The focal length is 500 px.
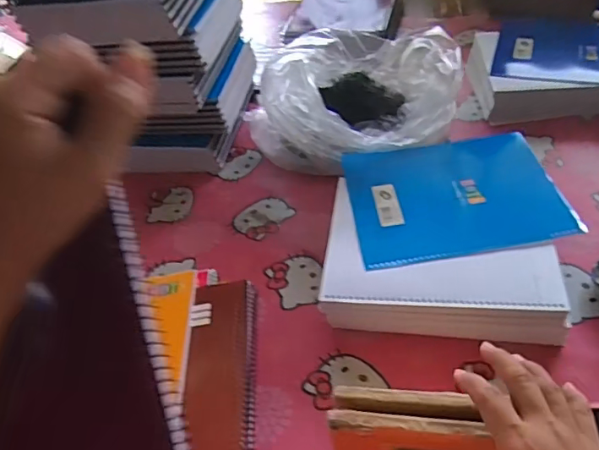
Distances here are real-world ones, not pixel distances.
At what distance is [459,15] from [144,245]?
0.843 m

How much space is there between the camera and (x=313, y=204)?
2.386ft

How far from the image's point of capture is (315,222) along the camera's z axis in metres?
0.700

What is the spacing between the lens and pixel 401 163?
683mm

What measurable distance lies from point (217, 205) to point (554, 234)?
460 millimetres

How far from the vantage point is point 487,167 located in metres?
0.648

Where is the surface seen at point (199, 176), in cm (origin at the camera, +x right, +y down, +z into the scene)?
(-15.9, -7.8, 81.7)

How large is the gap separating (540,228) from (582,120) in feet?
1.064

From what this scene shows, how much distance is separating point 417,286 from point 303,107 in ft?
1.022

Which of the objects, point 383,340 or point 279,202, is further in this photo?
point 279,202

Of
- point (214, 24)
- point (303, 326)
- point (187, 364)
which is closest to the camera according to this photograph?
point (187, 364)

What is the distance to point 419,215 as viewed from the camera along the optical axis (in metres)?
0.607

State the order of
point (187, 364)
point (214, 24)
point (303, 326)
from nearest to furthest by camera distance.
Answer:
point (187, 364) < point (303, 326) < point (214, 24)

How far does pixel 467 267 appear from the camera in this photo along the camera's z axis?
0.535 m

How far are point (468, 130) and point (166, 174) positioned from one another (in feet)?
1.618

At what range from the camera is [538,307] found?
495mm

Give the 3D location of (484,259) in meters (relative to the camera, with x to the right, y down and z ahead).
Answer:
(0.200, 0.037, 0.535)

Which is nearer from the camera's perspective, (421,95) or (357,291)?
(357,291)

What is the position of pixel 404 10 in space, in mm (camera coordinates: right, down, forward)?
(242, -496, 1148)

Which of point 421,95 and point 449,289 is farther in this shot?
point 421,95

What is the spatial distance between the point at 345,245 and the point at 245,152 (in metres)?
0.331

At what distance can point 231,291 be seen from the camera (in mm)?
575

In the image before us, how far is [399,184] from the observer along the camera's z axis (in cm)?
64.8
